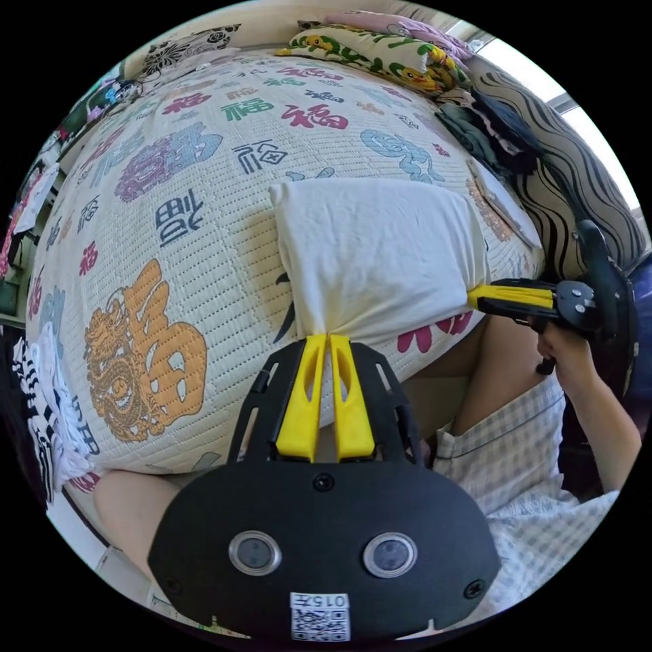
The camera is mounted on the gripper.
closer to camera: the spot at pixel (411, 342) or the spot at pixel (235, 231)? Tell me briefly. I'd say the spot at pixel (235, 231).
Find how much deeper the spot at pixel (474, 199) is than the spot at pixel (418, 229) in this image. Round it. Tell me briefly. The spot at pixel (474, 199) is 11 cm farther back.
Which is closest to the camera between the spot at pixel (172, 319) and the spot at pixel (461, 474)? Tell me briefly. The spot at pixel (172, 319) is closer.
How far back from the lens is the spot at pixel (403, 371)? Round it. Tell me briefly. Estimated at 26 cm.
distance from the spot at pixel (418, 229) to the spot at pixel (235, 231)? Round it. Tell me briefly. Roughly 25 cm.
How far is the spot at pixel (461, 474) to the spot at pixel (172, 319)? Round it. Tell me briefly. 47 cm
